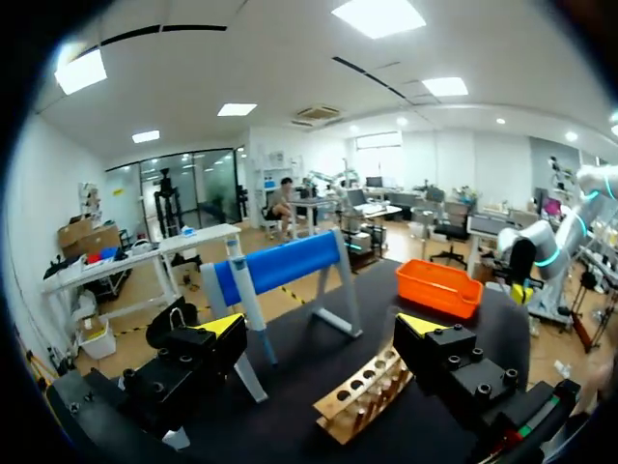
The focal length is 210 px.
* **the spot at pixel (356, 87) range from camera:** 8.2 ft
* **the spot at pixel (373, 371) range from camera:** 0.9 ft
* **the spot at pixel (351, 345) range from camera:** 1.5 ft
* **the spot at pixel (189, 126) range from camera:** 10.4 ft
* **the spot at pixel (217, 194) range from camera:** 17.1 ft
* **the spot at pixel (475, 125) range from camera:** 10.0 ft
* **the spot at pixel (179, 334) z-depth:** 0.2 ft
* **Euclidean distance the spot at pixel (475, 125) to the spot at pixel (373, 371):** 17.2 ft
